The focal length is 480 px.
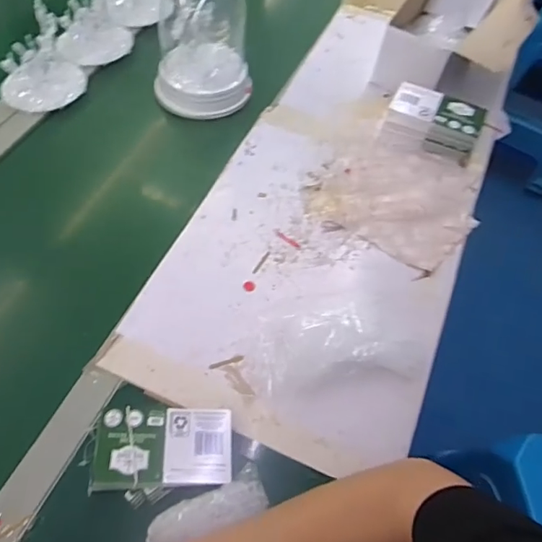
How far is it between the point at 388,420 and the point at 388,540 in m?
0.135

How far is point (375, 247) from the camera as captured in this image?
0.639 metres

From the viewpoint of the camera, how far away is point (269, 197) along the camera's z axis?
67.8cm

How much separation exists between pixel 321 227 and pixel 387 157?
182 mm

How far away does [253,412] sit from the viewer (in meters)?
0.494

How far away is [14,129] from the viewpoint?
28.02 inches

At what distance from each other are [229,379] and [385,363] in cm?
17.1

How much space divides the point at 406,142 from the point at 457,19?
0.290 meters

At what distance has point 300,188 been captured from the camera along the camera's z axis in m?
0.691

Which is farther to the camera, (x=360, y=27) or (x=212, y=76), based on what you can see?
(x=360, y=27)

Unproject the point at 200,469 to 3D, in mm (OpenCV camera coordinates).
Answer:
(-66, 185, 441)

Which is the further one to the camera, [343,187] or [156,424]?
[343,187]

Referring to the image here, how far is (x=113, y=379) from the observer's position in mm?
498

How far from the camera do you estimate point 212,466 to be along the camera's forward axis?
1.459 ft

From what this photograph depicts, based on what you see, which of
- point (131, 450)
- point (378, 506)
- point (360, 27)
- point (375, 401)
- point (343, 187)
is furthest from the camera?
point (360, 27)

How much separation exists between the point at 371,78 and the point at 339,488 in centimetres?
68.1

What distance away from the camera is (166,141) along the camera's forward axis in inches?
36.16

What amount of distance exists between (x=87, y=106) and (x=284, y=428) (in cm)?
61.1

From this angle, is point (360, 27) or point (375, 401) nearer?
point (375, 401)

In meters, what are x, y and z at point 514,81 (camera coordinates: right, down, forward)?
(0.828, -0.646, 1.737)

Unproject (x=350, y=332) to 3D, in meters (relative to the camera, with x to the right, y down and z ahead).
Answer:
(0.084, 0.066, 0.521)

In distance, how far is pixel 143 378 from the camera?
505 millimetres

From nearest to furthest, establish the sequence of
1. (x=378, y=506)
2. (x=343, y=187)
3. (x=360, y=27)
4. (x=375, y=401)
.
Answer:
(x=378, y=506)
(x=375, y=401)
(x=343, y=187)
(x=360, y=27)
